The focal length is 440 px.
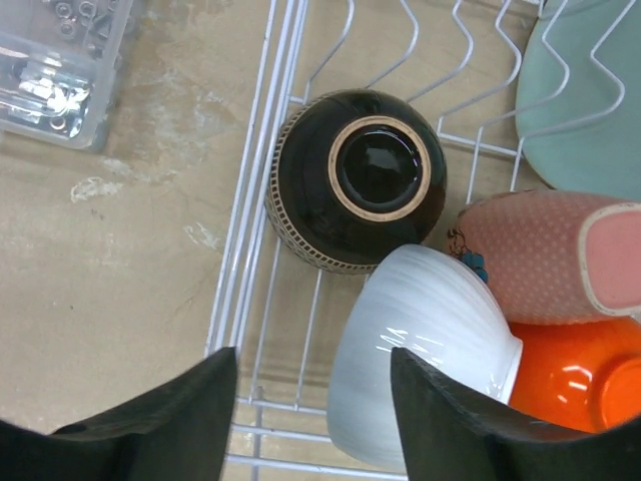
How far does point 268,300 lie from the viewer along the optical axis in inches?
11.53

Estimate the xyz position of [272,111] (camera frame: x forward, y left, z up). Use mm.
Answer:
(299, 33, 88)

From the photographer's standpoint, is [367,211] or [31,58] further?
[31,58]

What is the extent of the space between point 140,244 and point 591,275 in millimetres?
254

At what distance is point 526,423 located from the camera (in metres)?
0.076

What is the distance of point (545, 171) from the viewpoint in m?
0.280

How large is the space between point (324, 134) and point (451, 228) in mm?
109

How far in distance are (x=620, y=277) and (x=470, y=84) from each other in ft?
0.616

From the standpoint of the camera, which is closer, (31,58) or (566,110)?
(31,58)

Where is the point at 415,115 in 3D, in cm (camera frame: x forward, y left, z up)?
(22.8, -4.9, 6.5)

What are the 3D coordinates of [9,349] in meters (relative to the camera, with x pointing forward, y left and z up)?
(0.269, 0.196, -0.068)

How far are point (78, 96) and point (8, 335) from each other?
0.508 ft

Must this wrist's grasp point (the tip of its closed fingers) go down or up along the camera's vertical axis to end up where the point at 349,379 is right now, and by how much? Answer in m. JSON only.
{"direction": "down", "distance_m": 0.026}

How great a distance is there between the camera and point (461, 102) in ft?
1.051

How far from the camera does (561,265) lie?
0.633ft

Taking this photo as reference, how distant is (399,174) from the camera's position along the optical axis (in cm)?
21.9

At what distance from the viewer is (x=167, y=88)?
288mm

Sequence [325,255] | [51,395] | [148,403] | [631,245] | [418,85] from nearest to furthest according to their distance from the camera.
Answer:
[148,403] → [631,245] → [325,255] → [51,395] → [418,85]

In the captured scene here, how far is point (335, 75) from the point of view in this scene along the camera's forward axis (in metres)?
0.306

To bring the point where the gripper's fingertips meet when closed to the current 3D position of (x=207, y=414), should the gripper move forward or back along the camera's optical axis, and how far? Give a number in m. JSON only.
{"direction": "back", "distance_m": 0.045}

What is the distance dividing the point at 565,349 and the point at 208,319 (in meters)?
0.221

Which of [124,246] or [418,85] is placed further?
[418,85]

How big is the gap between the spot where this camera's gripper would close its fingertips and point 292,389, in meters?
0.165

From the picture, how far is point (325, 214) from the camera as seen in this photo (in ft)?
0.741

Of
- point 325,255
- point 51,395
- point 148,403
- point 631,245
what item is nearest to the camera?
point 148,403

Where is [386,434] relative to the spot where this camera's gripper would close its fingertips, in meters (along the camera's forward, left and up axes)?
(0.047, -0.032, -0.049)

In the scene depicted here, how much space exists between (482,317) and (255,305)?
5.97 inches
